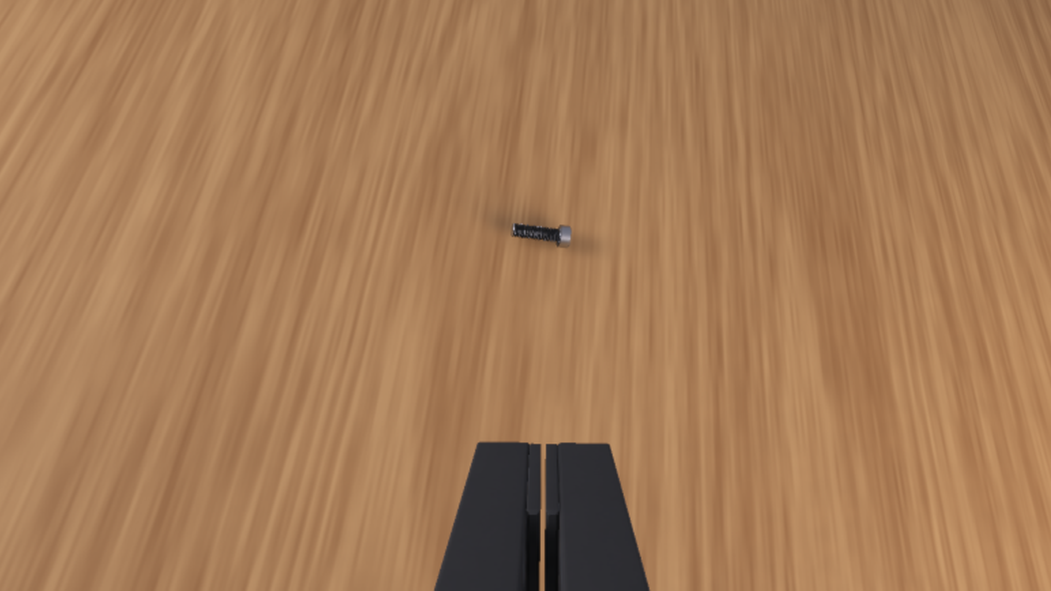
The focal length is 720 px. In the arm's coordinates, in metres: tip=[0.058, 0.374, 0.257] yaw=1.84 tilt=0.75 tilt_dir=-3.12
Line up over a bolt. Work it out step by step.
Bolt: pixel (543, 233)
Spot straight below the gripper: (429, 588)
Error right in the picture ≈ 0.045 m
Error up in the picture ≈ 0.174 m
Picture right, in the arm's axes = (cos(yaw), sin(yaw)) = (cos(1.84), sin(1.84)) = (-0.266, 0.964)
Picture up, in the arm's axes = (-sin(yaw), cos(yaw)) = (-0.964, -0.266)
Move = error right × picture right + error up × picture up = 0.045 × (-0.266, 0.964) + 0.174 × (-0.964, -0.266) = (-0.180, -0.003) m
Goal = tip + move = (0.058, 0.374) + (-0.180, -0.003) = (-0.122, 0.371) m
Distance to move = √((-0.180)² + (-0.003)²) = 0.180 m
Lined up already (within 0.02 m)? 0.180 ≥ 0.02, so no
